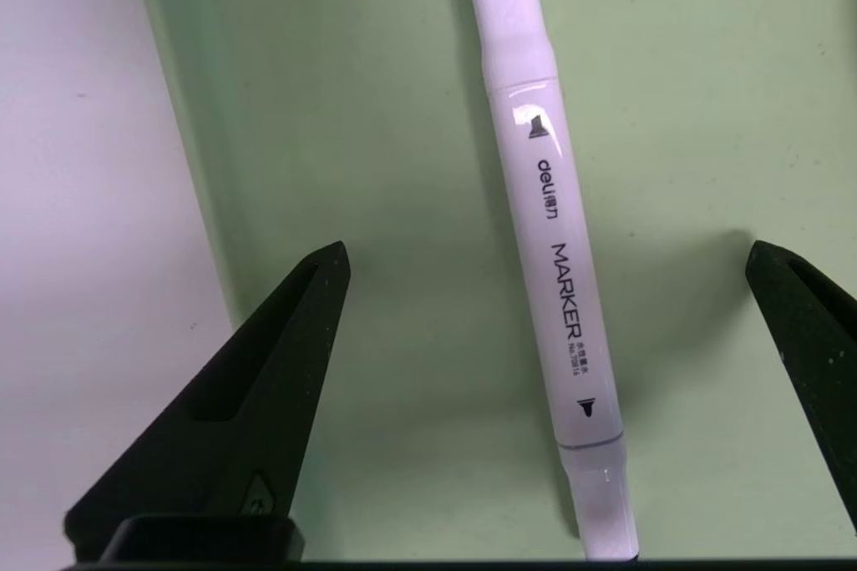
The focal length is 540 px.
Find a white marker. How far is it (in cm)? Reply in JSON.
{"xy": [517, 50], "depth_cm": 11.3}
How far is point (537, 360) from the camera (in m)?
0.136
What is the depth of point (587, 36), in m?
0.123
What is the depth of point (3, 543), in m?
0.150
